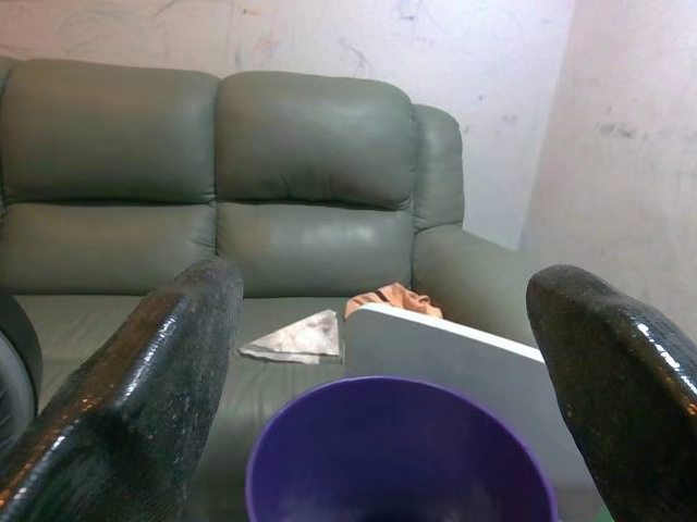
Can you tell if the point at (332, 323) is more than 500 millimetres away from the camera?
Answer:
yes
I'd like to know which is nearer the camera: the point at (247, 387) or the point at (405, 365).
Answer:
the point at (405, 365)
Quick one: depth of the point at (667, 74)?
Answer:
approx. 1078 millimetres
